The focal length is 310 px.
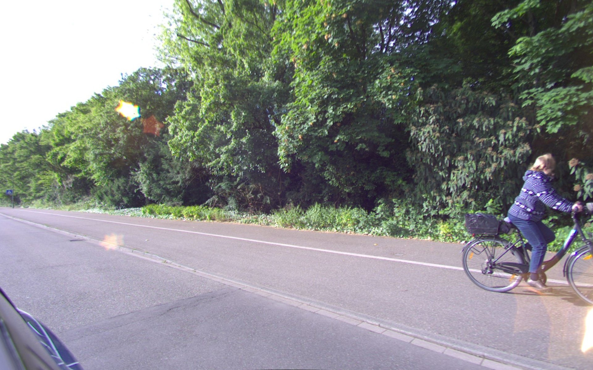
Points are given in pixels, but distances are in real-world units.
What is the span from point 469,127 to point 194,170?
14.2 meters

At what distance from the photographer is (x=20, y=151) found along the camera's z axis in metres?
47.1

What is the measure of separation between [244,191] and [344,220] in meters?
6.05

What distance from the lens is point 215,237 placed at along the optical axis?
10.4 meters

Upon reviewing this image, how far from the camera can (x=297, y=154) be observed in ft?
29.8

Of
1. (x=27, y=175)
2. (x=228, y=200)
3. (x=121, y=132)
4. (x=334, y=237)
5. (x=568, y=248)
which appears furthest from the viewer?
(x=27, y=175)

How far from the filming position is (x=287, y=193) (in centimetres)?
1411

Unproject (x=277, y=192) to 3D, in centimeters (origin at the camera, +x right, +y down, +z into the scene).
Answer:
(-65, 36, 1366)

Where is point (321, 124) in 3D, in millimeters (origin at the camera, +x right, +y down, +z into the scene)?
(837, -1675, 8855)

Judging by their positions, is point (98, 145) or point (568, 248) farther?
point (98, 145)

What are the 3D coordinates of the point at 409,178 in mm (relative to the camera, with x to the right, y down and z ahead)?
(3557, -168, 9363)

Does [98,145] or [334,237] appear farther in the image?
[98,145]

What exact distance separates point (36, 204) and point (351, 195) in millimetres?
57977

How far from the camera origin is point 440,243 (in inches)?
277

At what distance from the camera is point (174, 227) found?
47.9ft

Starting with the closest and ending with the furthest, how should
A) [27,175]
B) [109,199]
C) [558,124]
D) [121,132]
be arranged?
1. [558,124]
2. [121,132]
3. [109,199]
4. [27,175]

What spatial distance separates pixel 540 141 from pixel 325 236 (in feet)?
20.3

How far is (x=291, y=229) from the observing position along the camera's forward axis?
1038 cm

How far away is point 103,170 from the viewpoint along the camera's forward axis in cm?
2545

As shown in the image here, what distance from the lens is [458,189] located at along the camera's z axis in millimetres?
7337

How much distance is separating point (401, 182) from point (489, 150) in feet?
7.86

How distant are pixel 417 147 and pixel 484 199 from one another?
6.65 ft

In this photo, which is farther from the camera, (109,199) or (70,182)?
(70,182)
